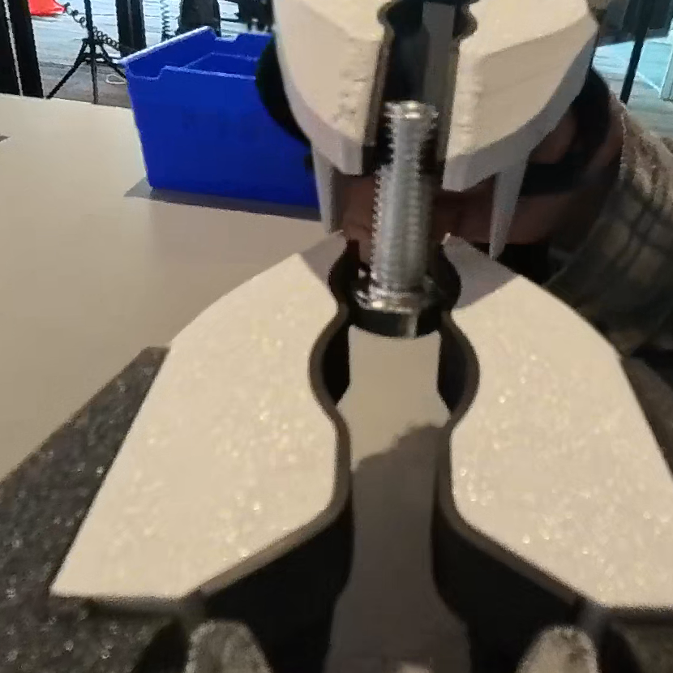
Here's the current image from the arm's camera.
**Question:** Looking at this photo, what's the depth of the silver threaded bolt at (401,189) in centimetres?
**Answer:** 10.5 centimetres

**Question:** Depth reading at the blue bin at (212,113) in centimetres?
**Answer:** 50.6 centimetres

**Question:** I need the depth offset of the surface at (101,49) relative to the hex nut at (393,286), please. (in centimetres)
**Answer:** 352.7 centimetres

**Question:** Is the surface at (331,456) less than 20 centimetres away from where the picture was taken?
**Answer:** yes

